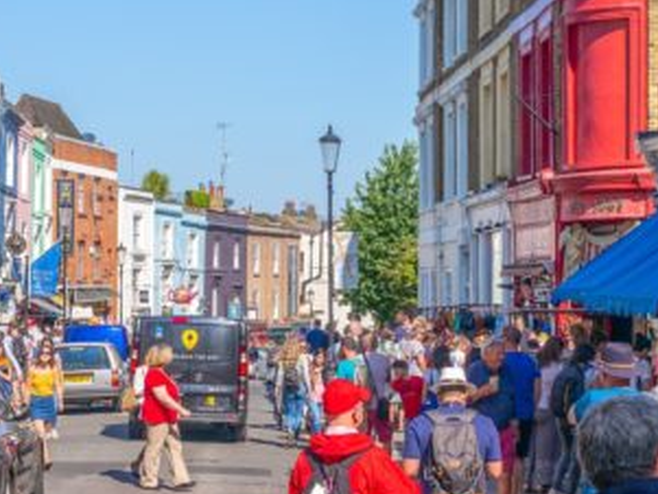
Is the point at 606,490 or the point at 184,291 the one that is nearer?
the point at 606,490

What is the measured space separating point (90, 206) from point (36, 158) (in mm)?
10291

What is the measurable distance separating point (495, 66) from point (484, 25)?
1.73m

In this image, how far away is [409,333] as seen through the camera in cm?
2913

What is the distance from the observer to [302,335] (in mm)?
32117

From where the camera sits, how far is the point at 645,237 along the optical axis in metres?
19.5

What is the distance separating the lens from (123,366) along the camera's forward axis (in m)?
39.3

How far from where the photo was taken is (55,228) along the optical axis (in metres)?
70.3

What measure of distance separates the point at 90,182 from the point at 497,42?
144 ft

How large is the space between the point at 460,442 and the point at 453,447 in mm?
47

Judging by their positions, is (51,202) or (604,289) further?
(51,202)

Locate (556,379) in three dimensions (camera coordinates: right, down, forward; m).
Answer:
(1.88, 1.09, 15.45)

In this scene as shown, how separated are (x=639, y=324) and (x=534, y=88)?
940 cm

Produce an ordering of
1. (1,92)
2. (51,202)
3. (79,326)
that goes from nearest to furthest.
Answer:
(79,326) → (1,92) → (51,202)

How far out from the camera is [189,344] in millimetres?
28844

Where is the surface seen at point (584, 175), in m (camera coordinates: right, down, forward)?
(3.90, -1.10, 28.23)

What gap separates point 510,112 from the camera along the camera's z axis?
34.5m

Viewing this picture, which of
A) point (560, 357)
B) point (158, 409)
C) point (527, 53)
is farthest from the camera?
point (527, 53)

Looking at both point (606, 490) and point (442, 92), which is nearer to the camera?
point (606, 490)

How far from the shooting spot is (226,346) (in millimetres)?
28796

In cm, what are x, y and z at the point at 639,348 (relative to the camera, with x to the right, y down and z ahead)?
(345, 112, 2079)

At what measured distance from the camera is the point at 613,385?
41.9 feet

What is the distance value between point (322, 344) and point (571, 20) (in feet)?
22.0
